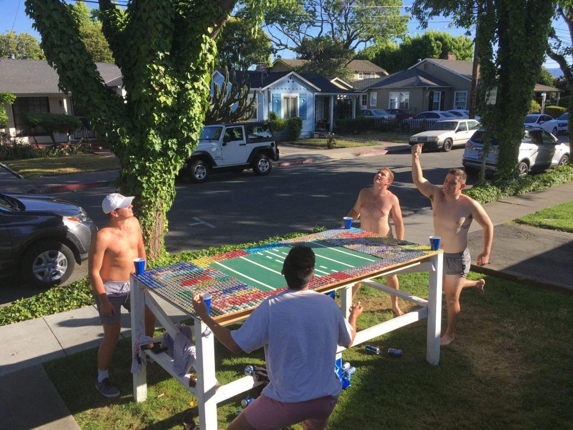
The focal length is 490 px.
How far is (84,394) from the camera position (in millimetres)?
4344

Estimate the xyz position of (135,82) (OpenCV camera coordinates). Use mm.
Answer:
(-2012, -1758, 6547)

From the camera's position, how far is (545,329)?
555 centimetres

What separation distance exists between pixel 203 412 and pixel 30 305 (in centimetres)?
382

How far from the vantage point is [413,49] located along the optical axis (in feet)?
231

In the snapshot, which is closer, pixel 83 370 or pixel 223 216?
pixel 83 370

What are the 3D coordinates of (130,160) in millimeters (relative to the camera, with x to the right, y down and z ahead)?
(-2090, -733, 6594)

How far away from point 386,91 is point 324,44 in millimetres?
8905

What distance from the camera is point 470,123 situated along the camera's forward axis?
1040 inches

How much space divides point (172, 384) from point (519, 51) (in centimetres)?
1273

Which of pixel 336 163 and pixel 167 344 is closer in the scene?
pixel 167 344

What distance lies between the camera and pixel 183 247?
9.12 meters

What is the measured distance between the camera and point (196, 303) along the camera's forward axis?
2990 mm

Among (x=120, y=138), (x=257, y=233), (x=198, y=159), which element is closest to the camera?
(x=120, y=138)

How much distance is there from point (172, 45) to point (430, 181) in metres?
11.4

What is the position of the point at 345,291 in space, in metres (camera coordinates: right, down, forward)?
(0.66, 0.85, 5.50)

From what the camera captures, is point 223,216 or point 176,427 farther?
point 223,216

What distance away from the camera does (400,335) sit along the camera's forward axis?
5.54m

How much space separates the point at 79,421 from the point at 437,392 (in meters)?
3.06

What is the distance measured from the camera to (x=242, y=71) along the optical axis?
1177 inches

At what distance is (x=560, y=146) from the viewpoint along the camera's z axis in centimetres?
1798

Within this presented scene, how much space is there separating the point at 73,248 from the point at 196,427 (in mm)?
4477

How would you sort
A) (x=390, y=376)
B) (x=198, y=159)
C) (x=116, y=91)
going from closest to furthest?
(x=390, y=376)
(x=198, y=159)
(x=116, y=91)
